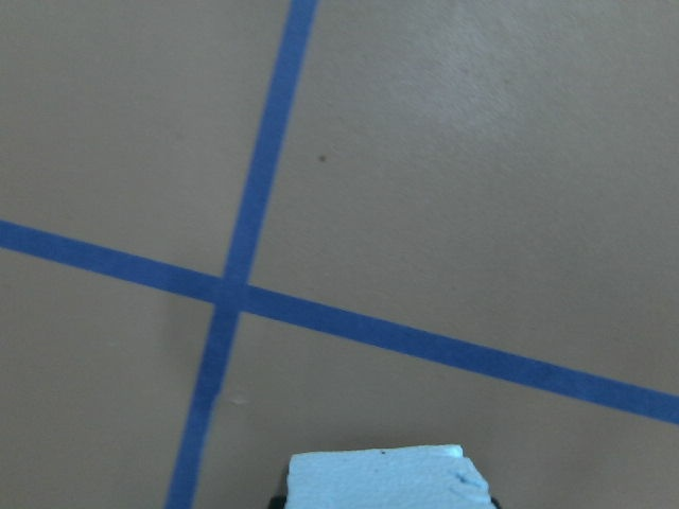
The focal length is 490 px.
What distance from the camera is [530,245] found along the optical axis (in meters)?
0.179

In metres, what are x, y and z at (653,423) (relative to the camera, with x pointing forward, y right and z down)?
(0.177, 0.114, 0.062)

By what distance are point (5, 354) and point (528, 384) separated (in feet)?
0.642

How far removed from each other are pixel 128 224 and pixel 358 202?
86mm

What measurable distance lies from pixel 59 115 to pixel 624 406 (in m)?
0.236

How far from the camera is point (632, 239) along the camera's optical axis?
17.8 centimetres

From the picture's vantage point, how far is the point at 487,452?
0.585 ft

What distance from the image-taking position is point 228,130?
0.183m

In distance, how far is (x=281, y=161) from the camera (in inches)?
7.18

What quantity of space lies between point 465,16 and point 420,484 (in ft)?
0.525

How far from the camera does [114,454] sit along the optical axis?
18.3 centimetres

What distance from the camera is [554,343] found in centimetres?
17.8

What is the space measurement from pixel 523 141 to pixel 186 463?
17.3 cm

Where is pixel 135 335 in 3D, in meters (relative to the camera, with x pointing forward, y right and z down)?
(0.183, -0.077, 0.031)

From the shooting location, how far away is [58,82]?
0.608 feet

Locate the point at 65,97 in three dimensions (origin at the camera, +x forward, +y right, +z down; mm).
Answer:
(185, -104, -59)

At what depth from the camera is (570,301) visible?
0.178 metres
